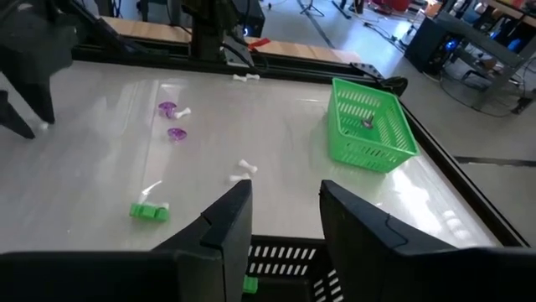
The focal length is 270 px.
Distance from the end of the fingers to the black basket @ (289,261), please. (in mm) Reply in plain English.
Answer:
Straight-line range from the fingertips to the black basket @ (289,261): 151 mm.
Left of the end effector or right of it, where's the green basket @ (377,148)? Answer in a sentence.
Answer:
For alignment with the green basket @ (377,148), the direction of travel is right.
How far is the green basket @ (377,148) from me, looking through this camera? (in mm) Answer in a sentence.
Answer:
The distance from the camera to the green basket @ (377,148) is 354 mm.
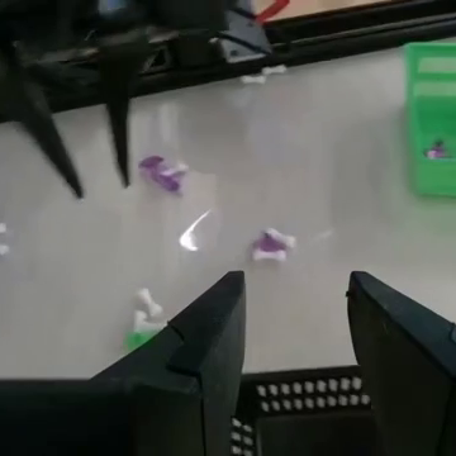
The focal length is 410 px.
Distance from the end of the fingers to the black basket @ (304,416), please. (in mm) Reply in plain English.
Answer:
Straight-line range from the fingertips to the black basket: 182 mm.
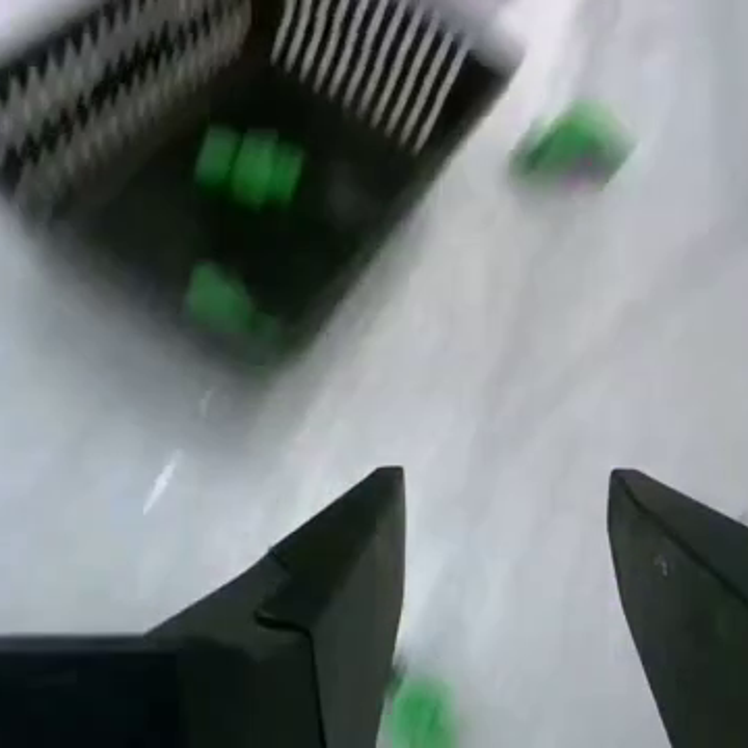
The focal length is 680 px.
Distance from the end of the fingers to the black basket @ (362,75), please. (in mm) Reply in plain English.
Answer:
Straight-line range from the fingertips to the black basket: 214 mm.
